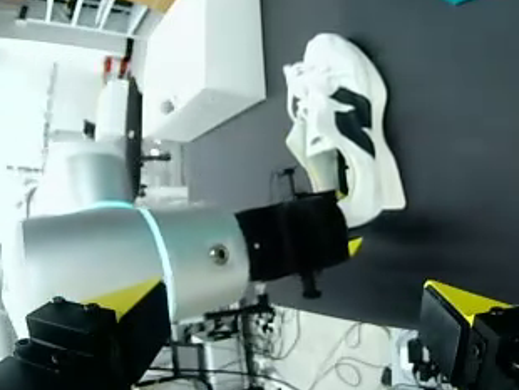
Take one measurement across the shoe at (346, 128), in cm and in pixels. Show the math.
Real size ≈ 12.8 cm
Opposite edges: (287, 139), (381, 123)
Apparent size = √((381 − 287)² + (139 − 123)²) = 95 px
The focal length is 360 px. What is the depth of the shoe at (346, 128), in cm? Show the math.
Distance = focal length × real size / apparent size = 360 × 12.8 / 95 = 48.5 cm
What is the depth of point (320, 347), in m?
1.574
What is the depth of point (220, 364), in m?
1.819
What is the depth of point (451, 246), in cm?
39.2
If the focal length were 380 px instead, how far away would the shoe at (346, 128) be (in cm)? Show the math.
Distance = focal length × real size / apparent size = 380 × 12.8 / 95 = 51.2 cm
